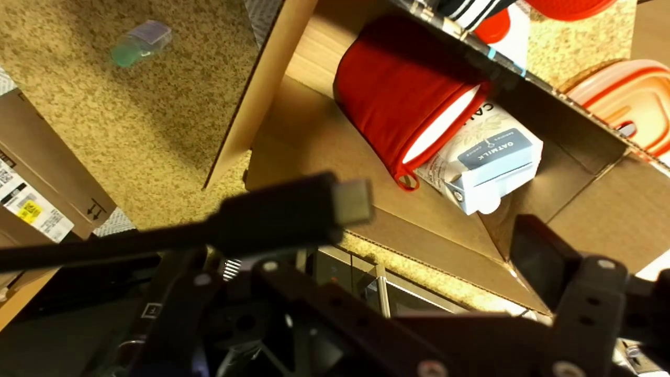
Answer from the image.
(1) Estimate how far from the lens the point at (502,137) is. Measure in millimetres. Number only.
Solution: 419
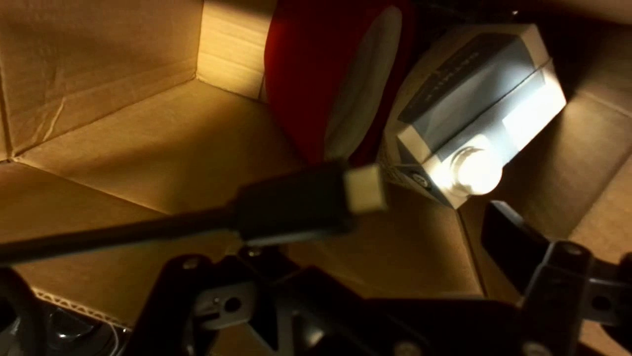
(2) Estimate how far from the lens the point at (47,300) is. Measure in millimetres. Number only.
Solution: 142
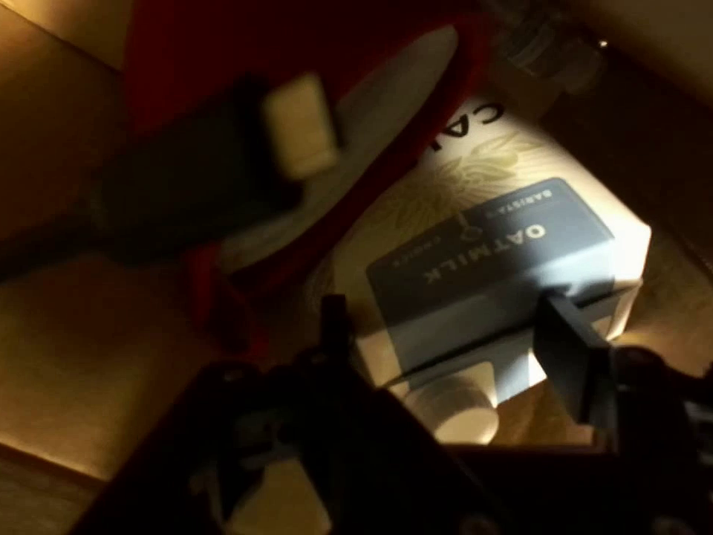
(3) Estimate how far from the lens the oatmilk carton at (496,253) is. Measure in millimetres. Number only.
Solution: 175
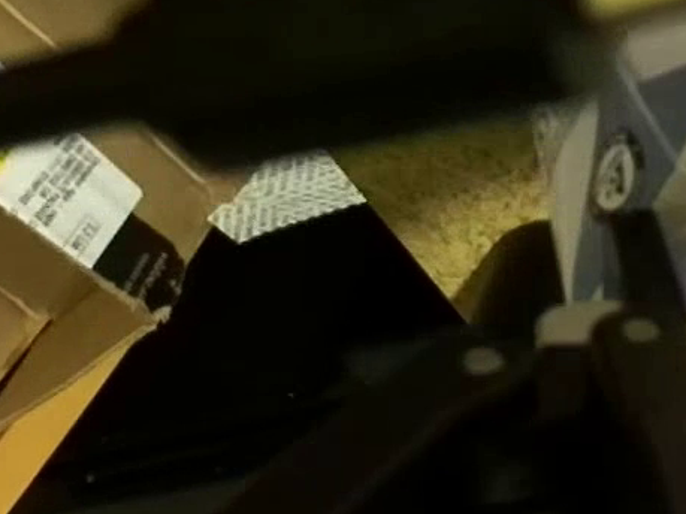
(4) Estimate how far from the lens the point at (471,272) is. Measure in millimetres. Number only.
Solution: 525
